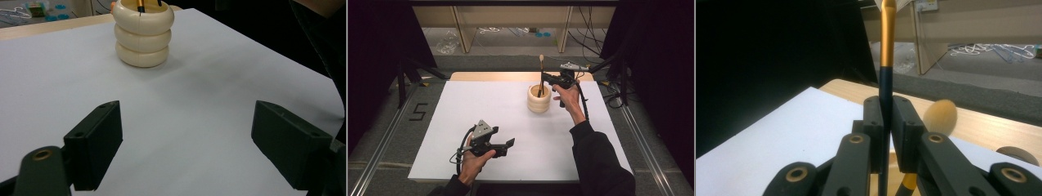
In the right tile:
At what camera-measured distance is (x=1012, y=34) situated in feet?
4.282

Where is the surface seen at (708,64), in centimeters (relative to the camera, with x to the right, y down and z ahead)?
(-60.9, -12.5, 67.1)

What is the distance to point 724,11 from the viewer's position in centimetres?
68.5

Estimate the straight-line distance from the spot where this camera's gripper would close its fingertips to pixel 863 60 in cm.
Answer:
142.2

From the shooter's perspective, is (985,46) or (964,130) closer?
(964,130)

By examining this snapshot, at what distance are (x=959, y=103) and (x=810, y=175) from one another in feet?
5.007

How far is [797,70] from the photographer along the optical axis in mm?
1022

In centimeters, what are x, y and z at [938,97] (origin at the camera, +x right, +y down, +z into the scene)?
(59.6, -0.2, 150.7)

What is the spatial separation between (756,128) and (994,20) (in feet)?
5.377

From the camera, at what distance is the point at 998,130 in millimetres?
312

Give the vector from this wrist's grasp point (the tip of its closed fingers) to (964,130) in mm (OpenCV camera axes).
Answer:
(169, 54, 217)

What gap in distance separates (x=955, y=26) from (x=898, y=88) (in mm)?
722

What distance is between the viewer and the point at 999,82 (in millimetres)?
1469

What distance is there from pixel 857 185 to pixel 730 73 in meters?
0.901

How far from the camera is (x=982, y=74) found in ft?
5.288

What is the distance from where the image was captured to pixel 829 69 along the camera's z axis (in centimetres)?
126.2

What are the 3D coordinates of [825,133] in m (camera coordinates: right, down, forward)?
(-0.094, 0.078, 0.385)

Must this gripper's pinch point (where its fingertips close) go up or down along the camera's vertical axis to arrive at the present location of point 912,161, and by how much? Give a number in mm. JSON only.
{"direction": "down", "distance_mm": 21}

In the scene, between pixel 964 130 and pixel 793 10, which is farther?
pixel 793 10

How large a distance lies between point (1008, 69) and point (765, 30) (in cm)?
189.8

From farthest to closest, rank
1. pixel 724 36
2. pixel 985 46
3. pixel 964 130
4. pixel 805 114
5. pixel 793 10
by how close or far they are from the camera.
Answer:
pixel 985 46 > pixel 793 10 > pixel 724 36 > pixel 805 114 > pixel 964 130

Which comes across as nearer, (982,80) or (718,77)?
(718,77)

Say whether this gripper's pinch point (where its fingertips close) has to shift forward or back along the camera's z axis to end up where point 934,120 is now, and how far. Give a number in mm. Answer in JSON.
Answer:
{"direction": "forward", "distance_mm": 26}

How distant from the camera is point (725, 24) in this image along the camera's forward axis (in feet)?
2.271

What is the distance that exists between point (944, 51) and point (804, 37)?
1.640 meters

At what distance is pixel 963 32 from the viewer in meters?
1.477

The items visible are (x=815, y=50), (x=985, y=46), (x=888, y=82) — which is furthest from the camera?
(x=985, y=46)
